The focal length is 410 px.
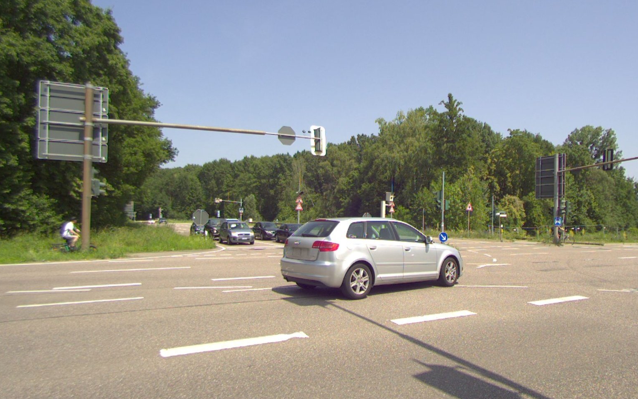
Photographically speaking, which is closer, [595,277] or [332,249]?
[332,249]

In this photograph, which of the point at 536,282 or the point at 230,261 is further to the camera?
the point at 230,261

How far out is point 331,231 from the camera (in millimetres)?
7203

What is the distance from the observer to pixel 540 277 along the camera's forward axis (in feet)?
30.9

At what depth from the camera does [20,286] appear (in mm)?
8501

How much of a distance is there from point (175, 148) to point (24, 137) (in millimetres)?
28704

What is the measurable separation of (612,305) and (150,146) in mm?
32700

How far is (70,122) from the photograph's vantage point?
17.0 m

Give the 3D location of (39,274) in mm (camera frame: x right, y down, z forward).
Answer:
(-6752, 1751, 10430)

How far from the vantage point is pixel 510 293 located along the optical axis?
736cm

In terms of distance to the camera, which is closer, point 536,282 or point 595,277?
point 536,282

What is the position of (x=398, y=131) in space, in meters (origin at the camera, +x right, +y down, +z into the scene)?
(14.96, -12.18, 76.15)

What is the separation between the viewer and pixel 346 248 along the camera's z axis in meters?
6.99

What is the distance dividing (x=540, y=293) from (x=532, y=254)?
1085 centimetres

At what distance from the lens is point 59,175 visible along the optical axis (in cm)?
2768

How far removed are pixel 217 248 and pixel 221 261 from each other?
6940 mm

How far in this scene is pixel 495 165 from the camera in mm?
72418

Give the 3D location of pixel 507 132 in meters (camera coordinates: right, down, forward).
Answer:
(35.27, -12.03, 73.97)

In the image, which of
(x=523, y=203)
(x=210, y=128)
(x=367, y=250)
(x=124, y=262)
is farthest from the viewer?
(x=523, y=203)

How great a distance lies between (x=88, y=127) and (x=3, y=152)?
29.8ft

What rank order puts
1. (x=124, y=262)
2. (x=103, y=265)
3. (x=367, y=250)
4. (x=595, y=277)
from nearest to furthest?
(x=367, y=250) < (x=595, y=277) < (x=103, y=265) < (x=124, y=262)

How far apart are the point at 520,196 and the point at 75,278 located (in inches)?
2821

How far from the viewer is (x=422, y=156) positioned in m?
69.7
